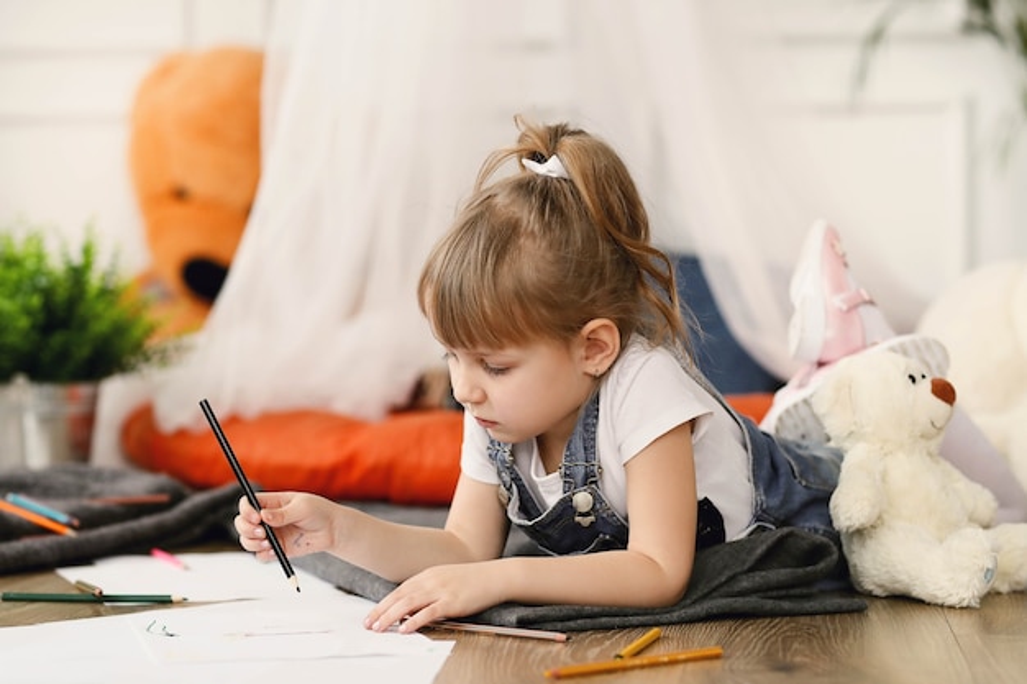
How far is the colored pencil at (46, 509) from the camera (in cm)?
181.1
